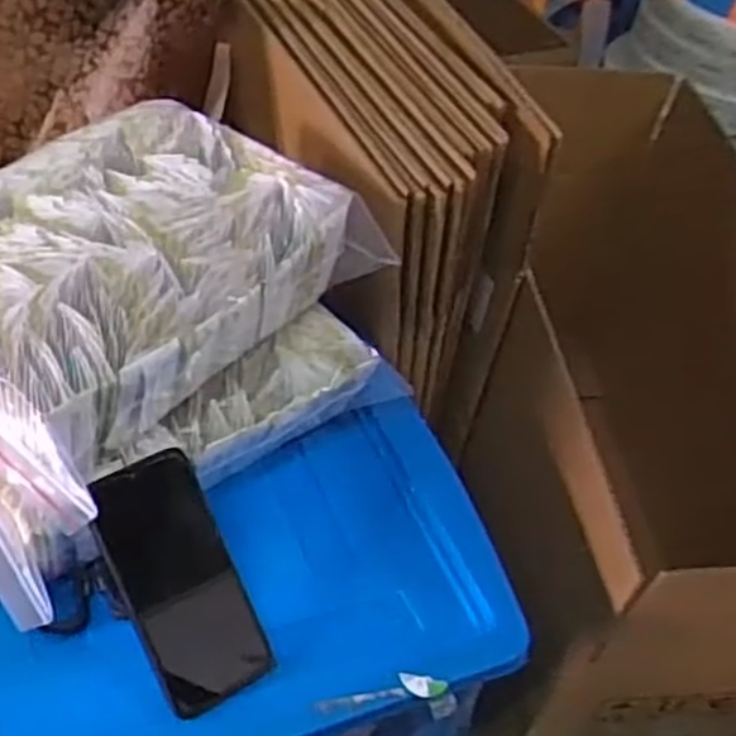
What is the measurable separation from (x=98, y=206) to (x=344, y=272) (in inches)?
7.90

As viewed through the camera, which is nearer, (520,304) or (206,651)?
(206,651)

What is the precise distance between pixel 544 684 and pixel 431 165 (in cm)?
54.9

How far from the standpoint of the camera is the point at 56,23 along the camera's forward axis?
3.037 ft

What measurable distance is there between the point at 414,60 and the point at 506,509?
1.570 ft

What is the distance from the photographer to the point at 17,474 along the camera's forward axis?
0.546 metres

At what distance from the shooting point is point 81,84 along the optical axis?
85.2cm

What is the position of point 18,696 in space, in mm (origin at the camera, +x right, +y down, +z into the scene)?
(-231, 217, 590)

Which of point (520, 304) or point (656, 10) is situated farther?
point (656, 10)

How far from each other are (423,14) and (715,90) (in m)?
1.336

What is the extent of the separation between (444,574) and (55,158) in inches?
17.07

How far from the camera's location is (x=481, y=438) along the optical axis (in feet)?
3.466

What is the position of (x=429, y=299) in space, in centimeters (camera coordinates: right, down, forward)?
(5.3, -6.0, 82.1)

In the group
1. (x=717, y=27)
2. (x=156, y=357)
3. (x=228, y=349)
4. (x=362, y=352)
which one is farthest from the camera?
(x=717, y=27)

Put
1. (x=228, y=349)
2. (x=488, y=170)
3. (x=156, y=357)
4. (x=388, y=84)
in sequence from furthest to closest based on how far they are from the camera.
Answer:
(x=388, y=84), (x=488, y=170), (x=228, y=349), (x=156, y=357)

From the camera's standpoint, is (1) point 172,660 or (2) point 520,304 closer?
(1) point 172,660

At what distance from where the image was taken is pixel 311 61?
2.907 ft

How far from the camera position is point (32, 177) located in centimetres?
67.3

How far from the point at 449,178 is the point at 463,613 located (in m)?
0.341

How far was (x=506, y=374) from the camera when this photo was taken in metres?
0.992

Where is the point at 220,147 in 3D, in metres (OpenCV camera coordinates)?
(-0.115, -0.172, 0.722)

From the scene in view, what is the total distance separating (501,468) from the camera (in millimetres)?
1014

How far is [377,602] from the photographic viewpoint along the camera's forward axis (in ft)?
2.242
